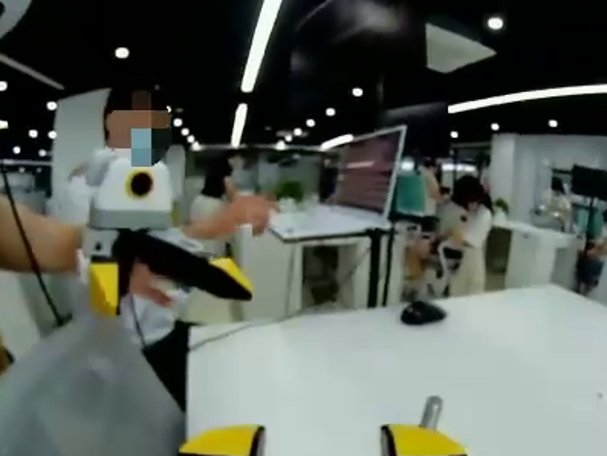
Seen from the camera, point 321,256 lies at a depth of 9ft.
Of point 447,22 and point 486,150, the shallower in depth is point 447,22.
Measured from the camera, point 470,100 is 13ft away.
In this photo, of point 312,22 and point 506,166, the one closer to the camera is point 312,22.
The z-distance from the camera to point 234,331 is 2ft.
